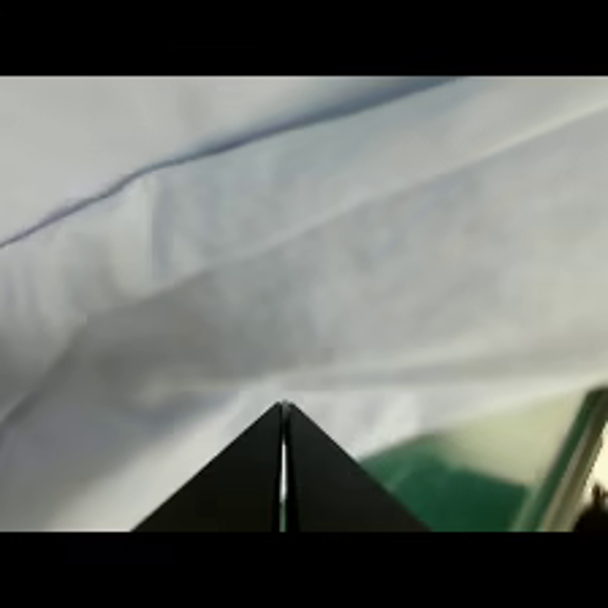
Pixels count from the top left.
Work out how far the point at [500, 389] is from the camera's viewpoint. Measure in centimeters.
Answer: 39.7 centimeters
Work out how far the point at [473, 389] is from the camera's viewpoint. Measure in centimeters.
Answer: 37.6 centimeters
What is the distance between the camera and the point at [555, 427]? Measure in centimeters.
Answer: 46.1 centimeters
